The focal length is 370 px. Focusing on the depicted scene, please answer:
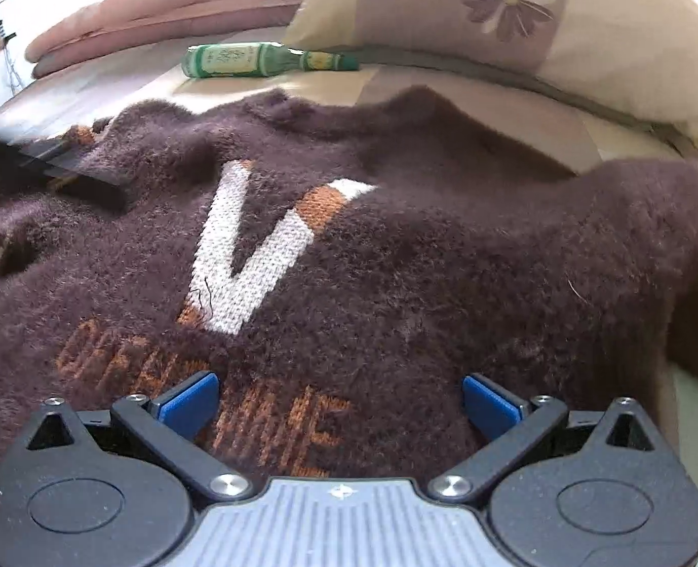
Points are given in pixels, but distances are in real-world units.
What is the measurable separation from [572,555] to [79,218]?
0.997ft

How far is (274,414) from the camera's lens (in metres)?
0.133

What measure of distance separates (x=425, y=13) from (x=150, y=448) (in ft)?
1.528

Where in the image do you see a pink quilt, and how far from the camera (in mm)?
[162, 7], 605 mm

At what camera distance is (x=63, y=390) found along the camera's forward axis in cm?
13.5

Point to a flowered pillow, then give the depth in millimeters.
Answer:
[507,2], 306 millimeters

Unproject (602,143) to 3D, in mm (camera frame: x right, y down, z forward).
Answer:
(251, -138, 296)

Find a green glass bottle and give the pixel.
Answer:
(264, 60)

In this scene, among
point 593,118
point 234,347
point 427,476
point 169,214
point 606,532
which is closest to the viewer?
point 606,532

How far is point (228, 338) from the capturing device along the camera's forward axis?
0.155 meters

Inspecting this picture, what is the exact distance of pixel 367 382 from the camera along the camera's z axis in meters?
0.139

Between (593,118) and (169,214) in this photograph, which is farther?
(593,118)

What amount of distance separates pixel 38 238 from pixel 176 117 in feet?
0.570

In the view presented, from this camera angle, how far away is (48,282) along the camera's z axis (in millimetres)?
182

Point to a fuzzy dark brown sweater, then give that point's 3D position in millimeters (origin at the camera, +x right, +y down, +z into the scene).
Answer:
(405, 255), at (27, -13, 177)

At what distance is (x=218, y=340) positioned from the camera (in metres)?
0.155

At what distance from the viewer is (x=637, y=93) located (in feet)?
0.963

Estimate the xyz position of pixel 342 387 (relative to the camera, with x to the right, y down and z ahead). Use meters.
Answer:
(-0.002, 0.039, 0.138)

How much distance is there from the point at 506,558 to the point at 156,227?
0.749ft

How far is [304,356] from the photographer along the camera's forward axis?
0.148 meters

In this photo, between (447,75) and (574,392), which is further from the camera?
(447,75)
